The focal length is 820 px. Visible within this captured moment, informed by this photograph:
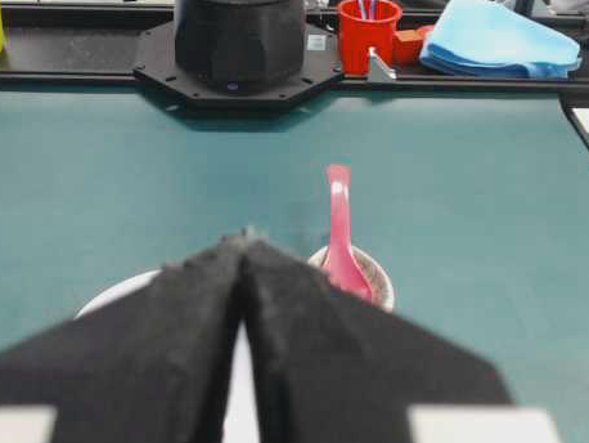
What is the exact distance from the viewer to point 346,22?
853 mm

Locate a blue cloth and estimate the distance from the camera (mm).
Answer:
(499, 43), 889 mm

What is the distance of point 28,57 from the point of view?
2.788ft

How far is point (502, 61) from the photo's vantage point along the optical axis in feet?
2.811

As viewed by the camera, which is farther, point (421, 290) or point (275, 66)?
point (275, 66)

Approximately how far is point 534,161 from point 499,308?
0.687 feet

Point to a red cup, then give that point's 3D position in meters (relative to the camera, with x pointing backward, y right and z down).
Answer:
[368,31], at (-0.847, 0.075, -0.194)

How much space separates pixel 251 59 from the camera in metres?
0.776

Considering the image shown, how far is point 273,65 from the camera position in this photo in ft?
2.585

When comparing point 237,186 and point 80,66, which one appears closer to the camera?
point 237,186

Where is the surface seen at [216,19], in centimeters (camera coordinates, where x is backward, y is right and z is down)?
(-76.4, -7.3, -18.8)

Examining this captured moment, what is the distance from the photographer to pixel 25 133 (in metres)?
0.725

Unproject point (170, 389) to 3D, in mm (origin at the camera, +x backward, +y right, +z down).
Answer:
(-66, -10, 14)

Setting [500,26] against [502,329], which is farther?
[500,26]

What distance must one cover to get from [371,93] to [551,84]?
0.183 metres

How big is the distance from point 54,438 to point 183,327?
0.073ft

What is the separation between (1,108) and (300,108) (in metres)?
0.284

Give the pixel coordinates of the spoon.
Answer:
(338, 228)

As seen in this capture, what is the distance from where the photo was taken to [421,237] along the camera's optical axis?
630 mm

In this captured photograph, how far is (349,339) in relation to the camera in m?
0.076
